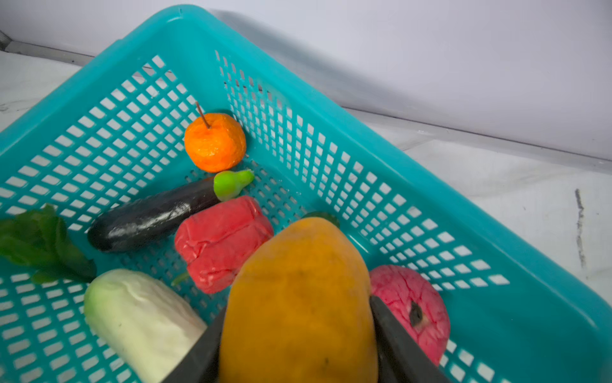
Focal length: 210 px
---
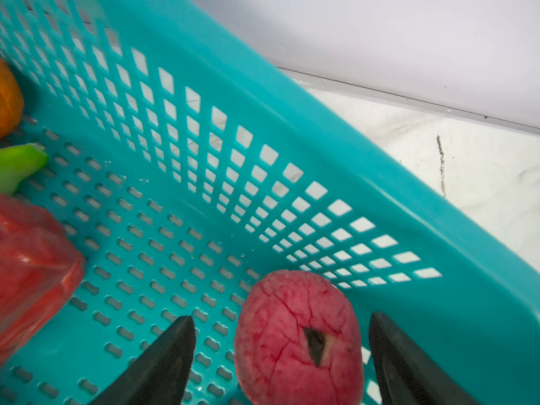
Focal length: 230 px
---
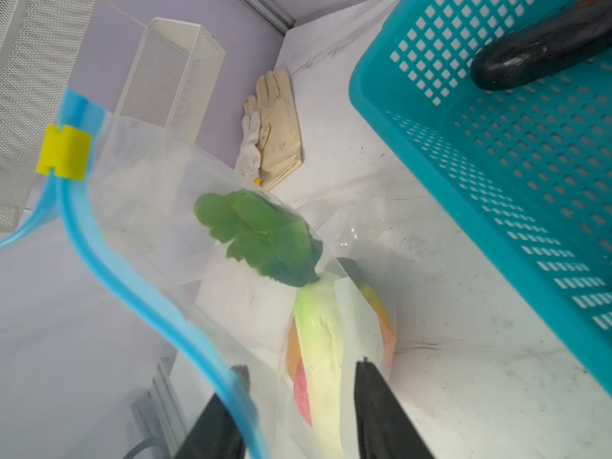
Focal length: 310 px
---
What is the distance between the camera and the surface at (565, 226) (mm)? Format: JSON {"value_mm": 234}
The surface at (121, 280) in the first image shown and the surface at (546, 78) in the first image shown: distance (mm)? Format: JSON {"value_mm": 371}
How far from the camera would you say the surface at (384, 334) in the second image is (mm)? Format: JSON {"value_mm": 81}
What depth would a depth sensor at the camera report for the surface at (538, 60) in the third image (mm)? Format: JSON {"value_mm": 240}
